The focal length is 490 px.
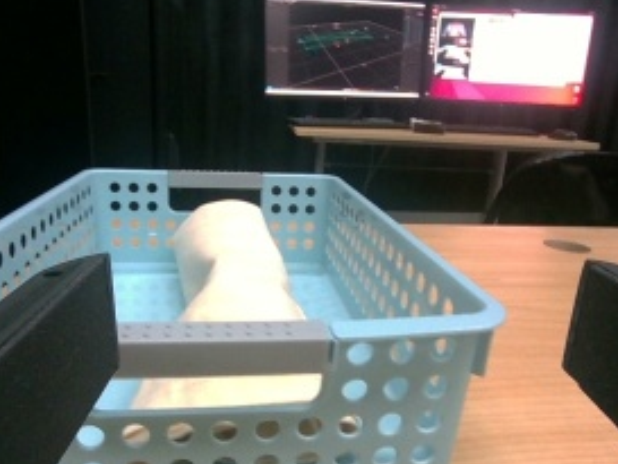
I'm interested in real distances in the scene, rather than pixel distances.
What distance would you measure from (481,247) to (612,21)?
241.6 centimetres

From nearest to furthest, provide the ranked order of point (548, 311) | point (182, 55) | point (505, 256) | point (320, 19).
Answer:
1. point (548, 311)
2. point (505, 256)
3. point (320, 19)
4. point (182, 55)

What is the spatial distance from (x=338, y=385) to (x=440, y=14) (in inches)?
77.92

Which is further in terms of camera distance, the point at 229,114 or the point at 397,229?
the point at 229,114

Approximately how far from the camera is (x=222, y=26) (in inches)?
81.91

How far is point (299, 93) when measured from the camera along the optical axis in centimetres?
185.2

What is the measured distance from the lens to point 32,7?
1179mm

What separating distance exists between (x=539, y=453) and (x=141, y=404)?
18.1cm

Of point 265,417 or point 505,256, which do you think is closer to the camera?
point 265,417

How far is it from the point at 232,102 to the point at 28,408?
2.201 m

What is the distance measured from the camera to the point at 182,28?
204.0 centimetres

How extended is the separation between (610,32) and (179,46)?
1.995 meters

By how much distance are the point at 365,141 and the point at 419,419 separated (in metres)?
1.418

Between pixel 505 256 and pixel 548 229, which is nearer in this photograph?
pixel 505 256

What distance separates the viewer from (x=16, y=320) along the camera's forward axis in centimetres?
6.7

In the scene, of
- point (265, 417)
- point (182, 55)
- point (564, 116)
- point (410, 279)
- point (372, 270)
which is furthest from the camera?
point (564, 116)

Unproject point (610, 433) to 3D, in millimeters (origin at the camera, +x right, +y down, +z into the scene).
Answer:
(149, 100, 246)

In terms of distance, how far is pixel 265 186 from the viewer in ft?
1.400

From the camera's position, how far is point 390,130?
1711 mm

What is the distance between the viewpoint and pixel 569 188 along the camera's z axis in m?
1.055

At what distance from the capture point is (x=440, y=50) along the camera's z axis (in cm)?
190.6

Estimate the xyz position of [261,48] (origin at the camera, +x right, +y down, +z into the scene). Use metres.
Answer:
(-0.207, -0.796, 2.133)

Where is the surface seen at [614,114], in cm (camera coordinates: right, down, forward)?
(150.1, -57.8, 245.7)
